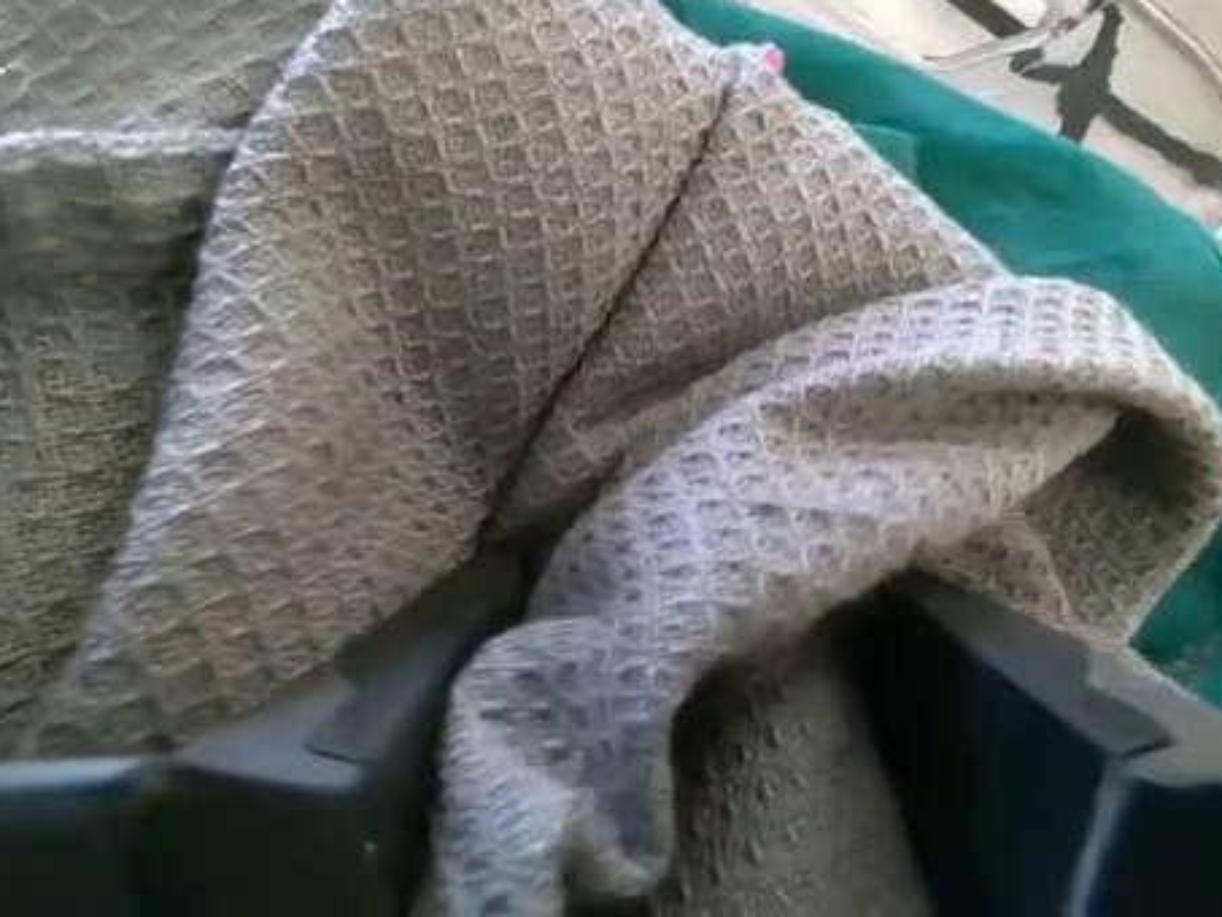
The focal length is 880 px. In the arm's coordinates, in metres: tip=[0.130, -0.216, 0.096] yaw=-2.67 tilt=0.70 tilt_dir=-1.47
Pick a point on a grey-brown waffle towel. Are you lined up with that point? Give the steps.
Grey-brown waffle towel: at (543, 351)
Going straight down, the gripper lands at: (691, 581)
Gap right in the image ≈ -0.023 m
Gap up in the image ≈ 0.024 m
Image right, in the arm's axes = (cos(yaw), sin(yaw)) = (cos(-2.67), sin(-2.67)) = (-0.891, -0.454)
Image up, in the arm's axes = (-sin(yaw), cos(yaw)) = (0.454, -0.891)
Move = gap right * image right + gap up * image up = -0.023 * (-0.891, -0.454) + 0.024 * (0.454, -0.891) = (0.031, -0.011) m
New position = tip + move = (0.130, -0.216) + (0.031, -0.011) = (0.161, -0.227) m
Length of the move = sqrt(0.031^2 + (-0.011)^2) = 0.033 m
Lined up (within 0.02 m)? 0.033 >= 0.02, so no
